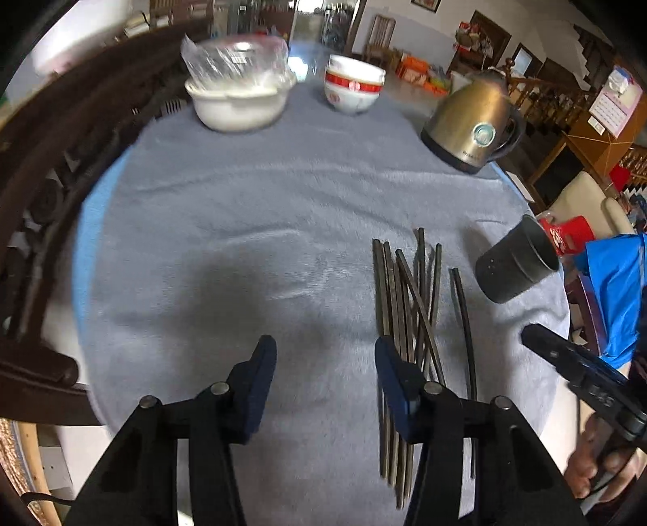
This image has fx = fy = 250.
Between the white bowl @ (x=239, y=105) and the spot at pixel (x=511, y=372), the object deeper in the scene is the white bowl @ (x=239, y=105).
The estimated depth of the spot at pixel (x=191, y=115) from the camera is 33.9 centimeters.
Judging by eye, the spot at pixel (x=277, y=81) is 27.2 centimeters from the camera.
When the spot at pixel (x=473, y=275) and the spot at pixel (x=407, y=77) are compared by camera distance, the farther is the spot at pixel (x=407, y=77).
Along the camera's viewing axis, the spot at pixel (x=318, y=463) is 15.6 centimeters out.
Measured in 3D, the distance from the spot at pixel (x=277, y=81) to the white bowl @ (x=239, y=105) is 6.6 centimeters.
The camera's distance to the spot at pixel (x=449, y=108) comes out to 34.4 centimeters.
